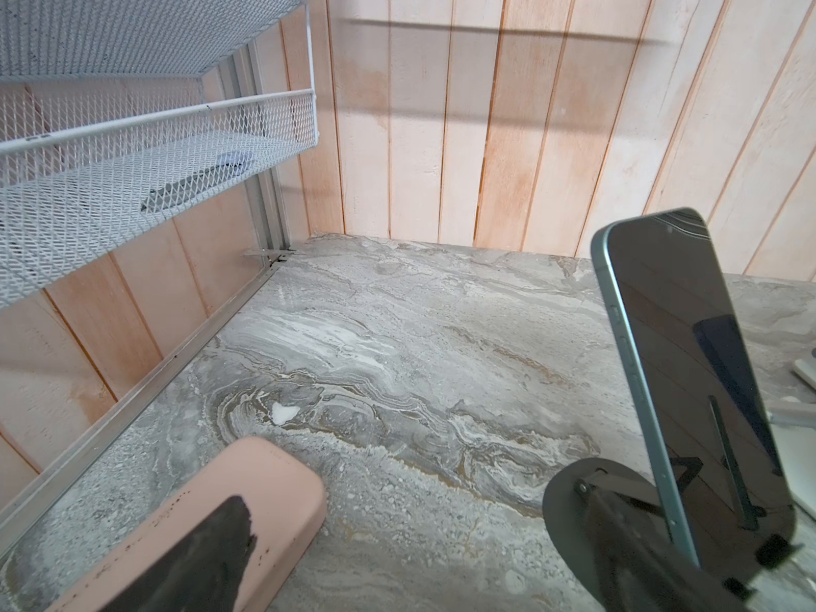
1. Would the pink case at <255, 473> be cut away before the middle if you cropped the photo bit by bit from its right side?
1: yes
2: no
2
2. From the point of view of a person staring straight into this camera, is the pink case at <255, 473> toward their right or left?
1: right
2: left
1
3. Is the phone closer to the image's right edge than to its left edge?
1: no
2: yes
2
